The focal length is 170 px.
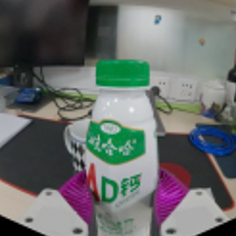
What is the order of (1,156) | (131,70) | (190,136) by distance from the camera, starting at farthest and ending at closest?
(190,136)
(1,156)
(131,70)

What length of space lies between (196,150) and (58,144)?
13.76 inches

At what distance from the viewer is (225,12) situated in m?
0.505

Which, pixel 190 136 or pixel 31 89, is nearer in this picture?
pixel 190 136

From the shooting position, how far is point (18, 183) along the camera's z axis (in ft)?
0.828

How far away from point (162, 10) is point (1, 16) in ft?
2.218

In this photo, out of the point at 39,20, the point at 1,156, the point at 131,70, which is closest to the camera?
the point at 131,70

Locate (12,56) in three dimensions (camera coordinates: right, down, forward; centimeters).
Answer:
(-43.0, -23.3, 54.4)

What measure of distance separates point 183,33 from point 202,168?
1.741ft

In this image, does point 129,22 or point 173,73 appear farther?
point 173,73

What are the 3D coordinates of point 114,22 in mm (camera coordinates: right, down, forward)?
(-18, -391, 608)

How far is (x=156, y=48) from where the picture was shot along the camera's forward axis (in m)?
0.629

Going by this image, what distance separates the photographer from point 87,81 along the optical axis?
0.696m

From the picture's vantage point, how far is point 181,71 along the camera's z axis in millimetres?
650

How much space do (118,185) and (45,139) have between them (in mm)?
362

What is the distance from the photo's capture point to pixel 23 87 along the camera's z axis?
67.3cm

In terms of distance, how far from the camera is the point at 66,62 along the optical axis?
0.603m

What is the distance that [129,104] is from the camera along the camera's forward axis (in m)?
0.096

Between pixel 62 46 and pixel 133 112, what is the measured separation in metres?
0.589

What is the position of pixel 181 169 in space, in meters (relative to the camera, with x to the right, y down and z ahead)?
(0.131, 0.112, 0.324)

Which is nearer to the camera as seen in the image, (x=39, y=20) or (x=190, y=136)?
(x=190, y=136)

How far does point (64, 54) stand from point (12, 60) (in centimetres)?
22.7

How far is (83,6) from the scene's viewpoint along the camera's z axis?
1.707 feet
